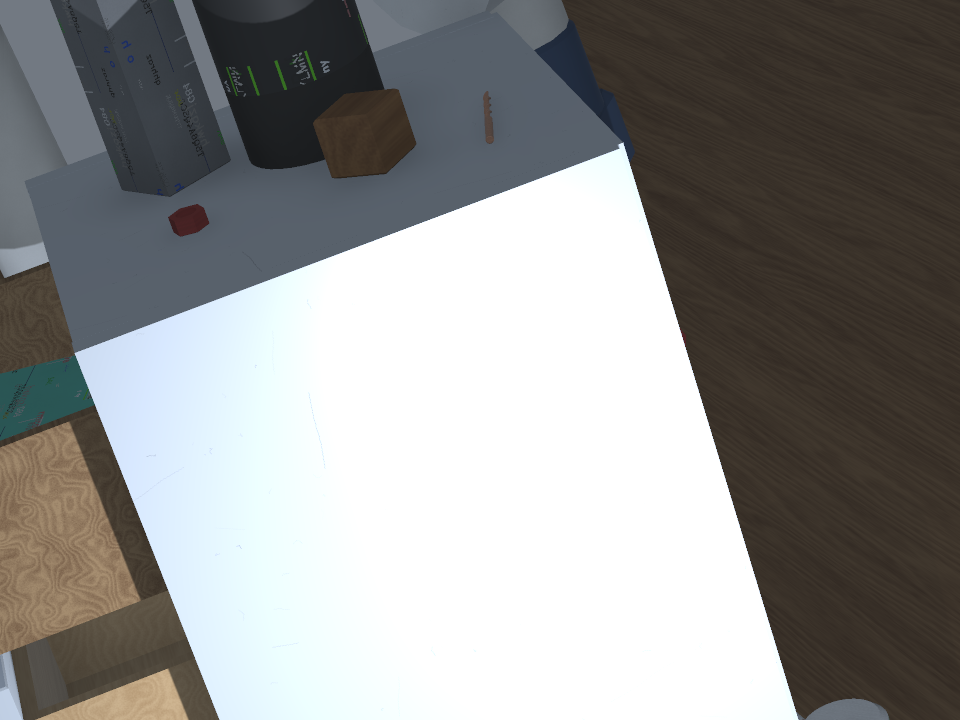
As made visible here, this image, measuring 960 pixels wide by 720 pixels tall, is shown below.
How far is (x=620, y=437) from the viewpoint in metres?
1.426

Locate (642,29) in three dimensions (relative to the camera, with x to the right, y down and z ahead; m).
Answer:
(0.326, -0.663, 6.054)

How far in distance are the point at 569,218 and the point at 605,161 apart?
31 millimetres

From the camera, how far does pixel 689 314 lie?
15.563 feet

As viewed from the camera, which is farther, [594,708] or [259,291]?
[594,708]

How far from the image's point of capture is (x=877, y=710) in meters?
1.693

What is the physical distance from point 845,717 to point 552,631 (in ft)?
1.000

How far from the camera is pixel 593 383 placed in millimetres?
1414

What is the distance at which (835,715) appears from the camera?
5.583 ft

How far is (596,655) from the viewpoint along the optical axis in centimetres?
146.4

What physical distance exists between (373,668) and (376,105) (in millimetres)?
268

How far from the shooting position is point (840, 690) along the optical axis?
362.9 centimetres

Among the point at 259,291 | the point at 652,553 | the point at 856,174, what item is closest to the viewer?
the point at 259,291

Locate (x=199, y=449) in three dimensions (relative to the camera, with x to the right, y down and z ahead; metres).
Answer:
(-0.128, 0.041, 1.381)

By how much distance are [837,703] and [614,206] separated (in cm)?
44.4

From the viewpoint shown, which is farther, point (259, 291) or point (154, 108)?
point (154, 108)

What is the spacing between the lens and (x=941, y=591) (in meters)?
3.764
